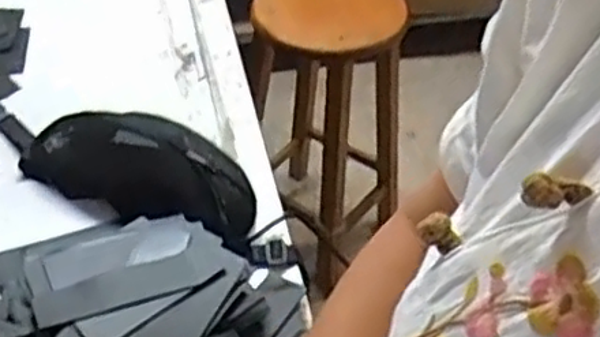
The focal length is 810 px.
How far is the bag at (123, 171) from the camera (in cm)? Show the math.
Edge pixels: (20, 158), (256, 216)
Physical size: about 28.1 cm
Size in pixels = sqrt((256 - 20)^2 + (216 - 158)^2) = 243 px
Distance = focal length * physical size / size in pixels = 810 * 28.1 / 243 = 93.7 cm
